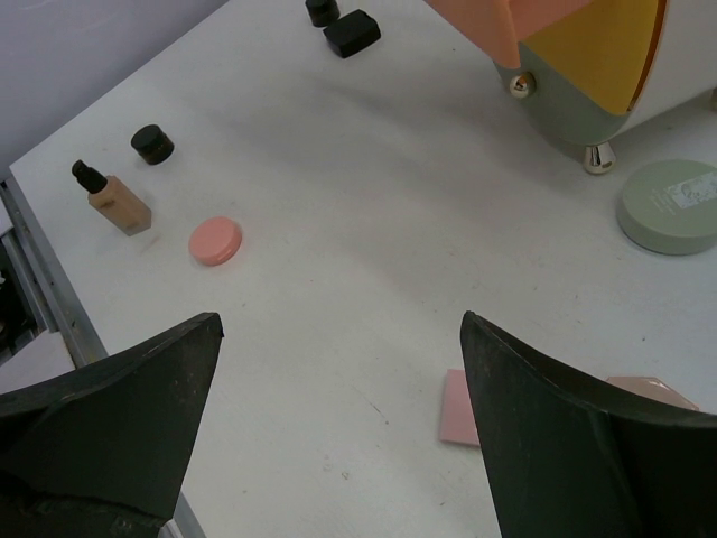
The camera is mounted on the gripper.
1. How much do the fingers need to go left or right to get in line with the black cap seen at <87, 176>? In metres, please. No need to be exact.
0.29 metres to the left, roughly.
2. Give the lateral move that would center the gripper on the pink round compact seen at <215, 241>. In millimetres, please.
About 147 millimetres to the left.
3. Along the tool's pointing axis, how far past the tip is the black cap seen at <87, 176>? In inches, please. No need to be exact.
That'd be 12 inches.
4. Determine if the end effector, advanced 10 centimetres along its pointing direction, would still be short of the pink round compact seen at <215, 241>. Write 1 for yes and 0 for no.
1
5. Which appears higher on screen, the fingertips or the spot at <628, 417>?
In the camera image, the fingertips appear higher than the spot at <628, 417>.
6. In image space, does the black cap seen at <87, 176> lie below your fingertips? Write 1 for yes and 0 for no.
0.
